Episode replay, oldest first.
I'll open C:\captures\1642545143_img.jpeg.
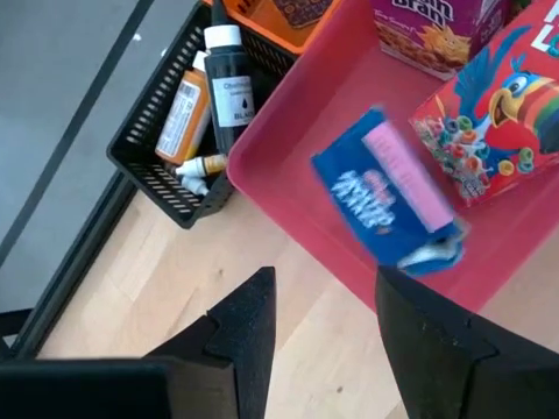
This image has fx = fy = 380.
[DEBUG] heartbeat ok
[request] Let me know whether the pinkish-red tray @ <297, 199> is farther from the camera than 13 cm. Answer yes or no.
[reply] yes
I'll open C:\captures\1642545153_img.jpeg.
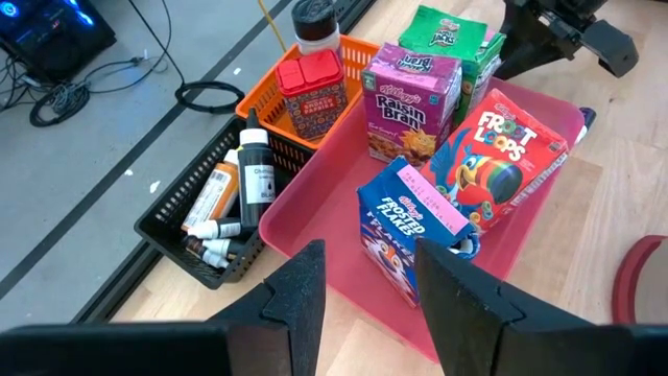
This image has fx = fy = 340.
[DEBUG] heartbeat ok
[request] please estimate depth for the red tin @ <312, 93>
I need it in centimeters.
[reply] ~33.9 cm
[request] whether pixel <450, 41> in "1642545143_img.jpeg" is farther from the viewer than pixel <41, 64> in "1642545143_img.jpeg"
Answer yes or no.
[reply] no
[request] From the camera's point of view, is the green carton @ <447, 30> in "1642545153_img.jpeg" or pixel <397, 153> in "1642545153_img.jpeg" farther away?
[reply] pixel <397, 153> in "1642545153_img.jpeg"
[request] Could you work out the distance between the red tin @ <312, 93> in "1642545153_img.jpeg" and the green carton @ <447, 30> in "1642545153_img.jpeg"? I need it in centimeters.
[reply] ~13.5 cm
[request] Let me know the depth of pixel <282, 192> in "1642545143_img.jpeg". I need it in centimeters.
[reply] ~31.8 cm
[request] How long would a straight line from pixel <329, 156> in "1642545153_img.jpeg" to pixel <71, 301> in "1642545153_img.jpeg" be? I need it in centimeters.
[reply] ~138.4 cm
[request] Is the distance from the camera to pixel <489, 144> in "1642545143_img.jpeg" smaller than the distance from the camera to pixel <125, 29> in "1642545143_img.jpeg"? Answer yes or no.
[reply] yes
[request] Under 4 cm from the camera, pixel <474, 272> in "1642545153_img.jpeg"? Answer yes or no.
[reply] no
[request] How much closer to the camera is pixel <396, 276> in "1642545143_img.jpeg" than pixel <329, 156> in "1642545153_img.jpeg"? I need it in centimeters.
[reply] 22.7 cm
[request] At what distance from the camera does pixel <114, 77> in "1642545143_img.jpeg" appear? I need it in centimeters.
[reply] ~151.7 cm
